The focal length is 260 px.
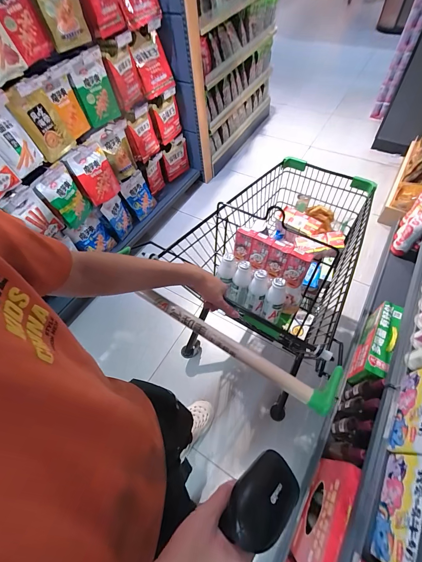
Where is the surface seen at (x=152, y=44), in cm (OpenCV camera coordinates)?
(-31.3, -126.9, 138.4)

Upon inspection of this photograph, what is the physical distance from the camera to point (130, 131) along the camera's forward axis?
1.46 m

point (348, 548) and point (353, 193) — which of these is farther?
point (353, 193)

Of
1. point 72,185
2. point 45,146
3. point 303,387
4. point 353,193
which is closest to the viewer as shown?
point 303,387

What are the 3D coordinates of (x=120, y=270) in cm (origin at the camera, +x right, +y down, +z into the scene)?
(-15.8, -1.9, 45.8)

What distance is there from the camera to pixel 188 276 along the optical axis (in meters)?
0.52

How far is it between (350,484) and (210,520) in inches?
25.89

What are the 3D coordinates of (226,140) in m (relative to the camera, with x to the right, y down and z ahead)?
(0.121, -1.122, 2.059)

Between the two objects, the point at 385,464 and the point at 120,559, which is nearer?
the point at 120,559

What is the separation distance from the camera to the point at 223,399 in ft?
4.20

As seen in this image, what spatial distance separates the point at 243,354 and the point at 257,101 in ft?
8.59

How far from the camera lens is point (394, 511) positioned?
592 mm

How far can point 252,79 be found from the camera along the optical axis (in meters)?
2.02

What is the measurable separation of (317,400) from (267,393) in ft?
2.94

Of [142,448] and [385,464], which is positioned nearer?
[142,448]

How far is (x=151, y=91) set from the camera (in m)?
1.48

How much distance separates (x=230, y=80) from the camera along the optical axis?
72.68 inches

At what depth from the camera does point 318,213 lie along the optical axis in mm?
1083

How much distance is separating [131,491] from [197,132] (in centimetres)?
192.0

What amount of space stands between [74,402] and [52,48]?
4.540 ft

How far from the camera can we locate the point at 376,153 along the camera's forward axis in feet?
7.13

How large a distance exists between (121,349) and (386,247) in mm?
1643

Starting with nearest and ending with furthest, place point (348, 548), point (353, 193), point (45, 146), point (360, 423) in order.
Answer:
point (348, 548) < point (360, 423) < point (353, 193) < point (45, 146)
